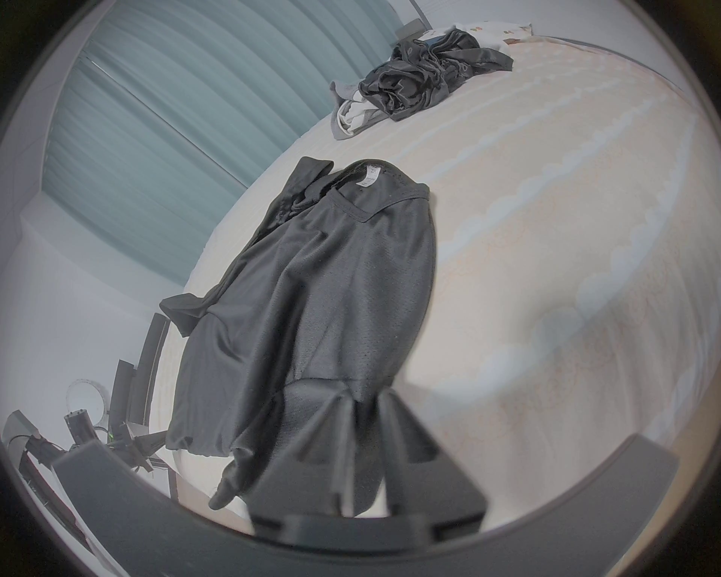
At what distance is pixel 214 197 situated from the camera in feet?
4.357

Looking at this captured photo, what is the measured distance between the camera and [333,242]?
0.162m

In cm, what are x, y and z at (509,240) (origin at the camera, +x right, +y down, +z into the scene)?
(8.7, -2.8, 9.4)

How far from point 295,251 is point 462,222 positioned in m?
0.150

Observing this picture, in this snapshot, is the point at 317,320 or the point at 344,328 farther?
the point at 317,320

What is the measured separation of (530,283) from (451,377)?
0.203ft

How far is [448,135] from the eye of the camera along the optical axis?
0.169m

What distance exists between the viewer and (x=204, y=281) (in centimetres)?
52.8

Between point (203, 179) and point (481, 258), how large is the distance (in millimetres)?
1931

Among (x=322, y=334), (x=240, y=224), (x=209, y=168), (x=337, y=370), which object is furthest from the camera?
(x=209, y=168)

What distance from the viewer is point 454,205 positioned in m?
0.127

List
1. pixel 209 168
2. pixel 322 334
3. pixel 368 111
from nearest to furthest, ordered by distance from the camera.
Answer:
pixel 322 334 → pixel 368 111 → pixel 209 168

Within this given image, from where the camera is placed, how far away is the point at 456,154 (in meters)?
0.149

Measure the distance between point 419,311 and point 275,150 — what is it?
1.666 meters

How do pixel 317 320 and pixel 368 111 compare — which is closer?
pixel 317 320

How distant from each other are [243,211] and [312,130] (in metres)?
0.559

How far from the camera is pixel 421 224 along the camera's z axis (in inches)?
5.11

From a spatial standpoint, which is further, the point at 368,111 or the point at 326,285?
the point at 368,111

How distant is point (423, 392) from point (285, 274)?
13.2 cm

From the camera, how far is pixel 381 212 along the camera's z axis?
150 mm

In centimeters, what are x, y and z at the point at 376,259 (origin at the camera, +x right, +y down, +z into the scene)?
(1.1, -2.0, 12.7)

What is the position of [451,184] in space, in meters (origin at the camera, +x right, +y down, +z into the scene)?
(0.074, -0.084, 0.137)

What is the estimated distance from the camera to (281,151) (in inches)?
48.29
